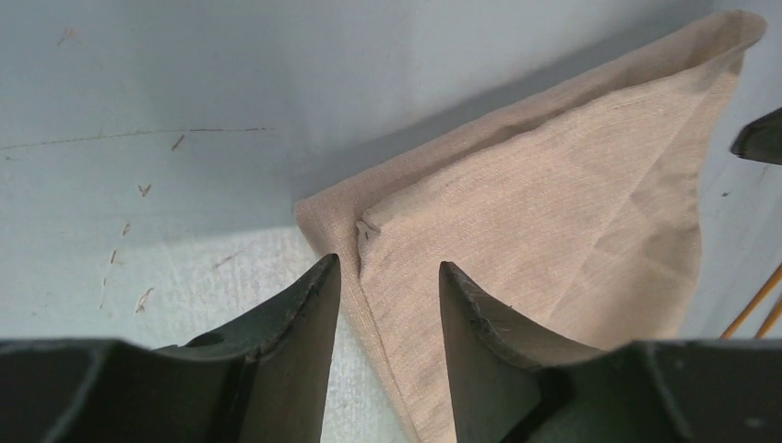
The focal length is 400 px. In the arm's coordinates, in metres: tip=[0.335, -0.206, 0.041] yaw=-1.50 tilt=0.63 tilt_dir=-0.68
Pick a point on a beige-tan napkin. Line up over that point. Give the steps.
Beige-tan napkin: at (547, 198)
Spot straight below the gripper: (371, 251)
Offset right in the image ≈ 0.100 m
Offset up in the image ≈ 0.004 m
Image right, in the arm's axes = (cos(yaw), sin(yaw)) = (cos(-1.50), sin(-1.50)) = (0.071, -0.997)
Image up, in the arm's axes = (-sin(yaw), cos(yaw)) = (0.997, 0.071)
Move = offset right × image right + offset up × image up = 0.100 × (0.071, -0.997) + 0.004 × (0.997, 0.071) = (0.011, -0.099) m
New position = tip + move = (0.335, -0.206) + (0.011, -0.099) = (0.346, -0.305) m
Distance to move = √(0.011² + (-0.099)²) = 0.100 m
Lined up already (within 0.02 m)? 0.100 ≥ 0.02, so no
